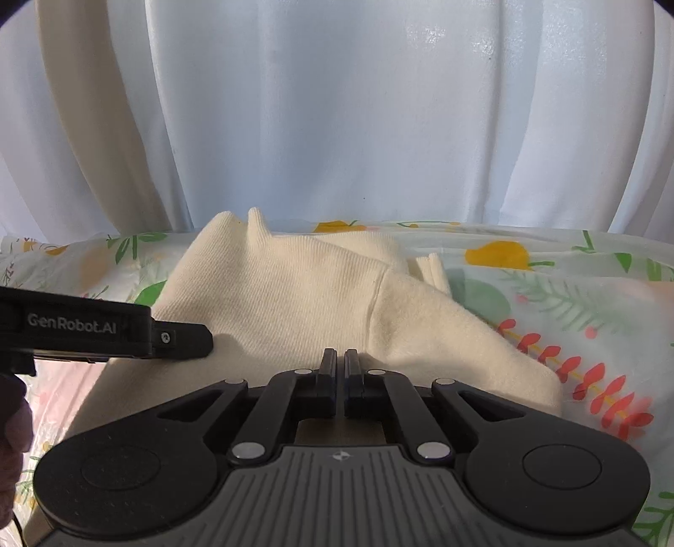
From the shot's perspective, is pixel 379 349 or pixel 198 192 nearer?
pixel 379 349

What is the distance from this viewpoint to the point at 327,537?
0.119ft

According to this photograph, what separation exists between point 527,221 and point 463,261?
0.12 meters

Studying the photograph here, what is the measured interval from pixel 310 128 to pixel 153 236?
202 millimetres

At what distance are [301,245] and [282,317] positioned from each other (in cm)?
6.2

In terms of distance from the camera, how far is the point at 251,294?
0.19 meters

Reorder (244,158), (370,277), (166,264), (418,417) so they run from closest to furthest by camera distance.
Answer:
1. (418,417)
2. (370,277)
3. (166,264)
4. (244,158)

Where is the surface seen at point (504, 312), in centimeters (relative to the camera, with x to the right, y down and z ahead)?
(10.9, 1.7, 19.6)

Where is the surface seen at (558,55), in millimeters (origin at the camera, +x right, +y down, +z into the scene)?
(185, -199, 167)

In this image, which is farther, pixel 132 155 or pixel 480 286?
pixel 132 155

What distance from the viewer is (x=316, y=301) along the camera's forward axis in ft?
0.56

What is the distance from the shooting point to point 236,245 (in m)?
0.22

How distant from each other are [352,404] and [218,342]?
0.299ft

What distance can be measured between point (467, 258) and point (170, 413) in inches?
9.94

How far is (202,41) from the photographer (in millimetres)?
195

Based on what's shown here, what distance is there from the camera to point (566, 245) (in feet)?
0.81

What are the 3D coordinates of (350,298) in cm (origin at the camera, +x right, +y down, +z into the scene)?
(0.4, 0.6, 16.6)

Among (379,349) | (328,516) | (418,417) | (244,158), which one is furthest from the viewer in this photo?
(244,158)

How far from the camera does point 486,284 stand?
0.719ft

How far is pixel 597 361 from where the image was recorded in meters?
0.15

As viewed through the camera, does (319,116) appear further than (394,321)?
Yes

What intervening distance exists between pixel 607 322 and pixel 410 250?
17.6 cm

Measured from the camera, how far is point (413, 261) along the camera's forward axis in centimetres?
22.5
